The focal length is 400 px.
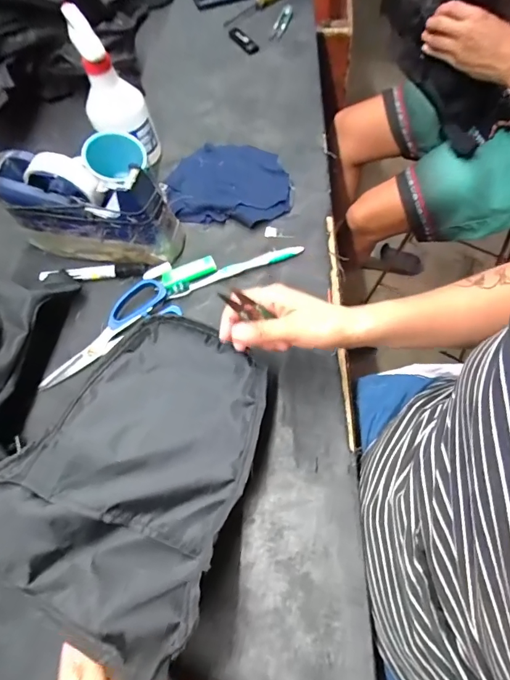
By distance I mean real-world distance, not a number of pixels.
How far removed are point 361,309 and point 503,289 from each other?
0.135 metres

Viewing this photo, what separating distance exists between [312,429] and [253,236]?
0.887ft

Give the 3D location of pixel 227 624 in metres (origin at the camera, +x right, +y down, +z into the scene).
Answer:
(-0.022, 0.241, 0.357)

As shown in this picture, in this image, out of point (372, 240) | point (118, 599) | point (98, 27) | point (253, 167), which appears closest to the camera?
point (118, 599)

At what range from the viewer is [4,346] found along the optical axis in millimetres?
424

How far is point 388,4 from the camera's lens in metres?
0.615

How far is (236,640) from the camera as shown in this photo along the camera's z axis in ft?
1.151

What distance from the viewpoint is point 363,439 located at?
1.500 feet

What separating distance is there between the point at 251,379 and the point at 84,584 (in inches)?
8.41

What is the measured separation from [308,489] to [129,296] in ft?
0.980

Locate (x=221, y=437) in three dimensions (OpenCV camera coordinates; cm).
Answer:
(-3.0, 9.0, 38.4)

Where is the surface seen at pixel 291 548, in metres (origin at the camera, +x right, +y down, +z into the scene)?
(0.034, 0.190, 0.376)

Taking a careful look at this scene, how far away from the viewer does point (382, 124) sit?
918 millimetres

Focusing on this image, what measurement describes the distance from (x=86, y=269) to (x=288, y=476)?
353 millimetres

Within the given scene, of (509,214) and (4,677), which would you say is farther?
(509,214)

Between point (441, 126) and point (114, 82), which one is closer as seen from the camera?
point (114, 82)

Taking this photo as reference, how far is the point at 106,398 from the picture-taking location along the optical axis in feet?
1.322

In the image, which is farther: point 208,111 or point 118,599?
point 208,111

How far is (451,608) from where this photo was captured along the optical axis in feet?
0.914

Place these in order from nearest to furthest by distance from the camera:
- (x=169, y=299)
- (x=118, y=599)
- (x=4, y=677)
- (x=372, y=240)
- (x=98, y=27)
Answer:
(x=118, y=599)
(x=4, y=677)
(x=169, y=299)
(x=98, y=27)
(x=372, y=240)

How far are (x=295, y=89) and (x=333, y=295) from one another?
0.421m

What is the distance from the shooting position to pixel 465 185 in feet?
2.406

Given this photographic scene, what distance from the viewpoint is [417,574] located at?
0.307 metres
